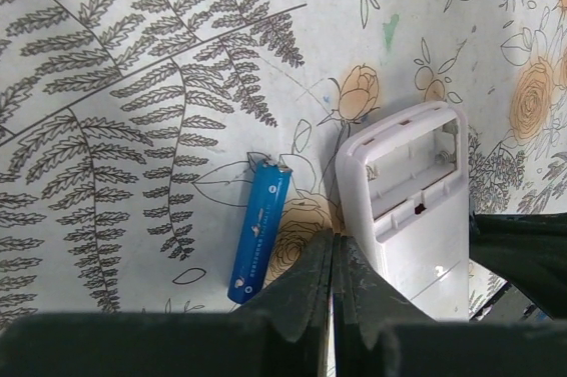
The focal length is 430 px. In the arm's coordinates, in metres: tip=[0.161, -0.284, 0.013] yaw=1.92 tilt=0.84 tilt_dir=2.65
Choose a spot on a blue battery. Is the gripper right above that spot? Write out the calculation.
Blue battery: at (270, 182)
Where the gripper would land: (326, 240)
Offset right in the image: about -0.027 m
Offset up in the image: about 0.030 m
Image right, in the arm's axes = (cos(yaw), sin(yaw)) = (cos(1.92), sin(1.92)) = (-0.342, 0.940)
Image up, in the arm's axes = (-sin(yaw), cos(yaw)) = (-0.940, -0.342)
Move = offset right * image right + offset up * image up = -0.027 * (-0.342, 0.940) + 0.030 * (-0.940, -0.342) = (-0.019, -0.036) m
New position = tip + move = (0.161, -0.284) + (-0.019, -0.036) = (0.142, -0.320) m
Length of the move = sqrt((-0.019)^2 + (-0.036)^2) = 0.041 m
Lined up (within 0.02 m)? 0.041 >= 0.02, so no
